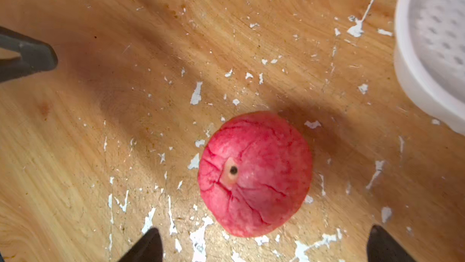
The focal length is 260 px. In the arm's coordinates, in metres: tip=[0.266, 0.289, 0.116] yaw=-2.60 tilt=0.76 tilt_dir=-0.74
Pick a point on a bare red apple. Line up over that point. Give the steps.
Bare red apple: pixel (255, 174)
Where the gripper would land: (291, 217)
Error right in the image ~ -0.017 m
Error up in the image ~ 0.021 m
Image right, in the arm's axes = (cos(yaw), sin(yaw)) = (cos(-2.60), sin(-2.60)) = (-0.857, -0.516)
Image up, in the arm's axes = (-sin(yaw), cos(yaw)) = (0.516, -0.857)
Move = error right * image right + error up * image up = -0.017 * (-0.857, -0.516) + 0.021 * (0.516, -0.857) = (0.025, -0.009) m
Target = tip + move = (0.266, 0.289) + (0.025, -0.009) = (0.291, 0.280) m
Distance to move = sqrt(0.025**2 + (-0.009)**2) = 0.027 m
Lined up to begin with (within 0.02 m)? 0.027 >= 0.02, so no
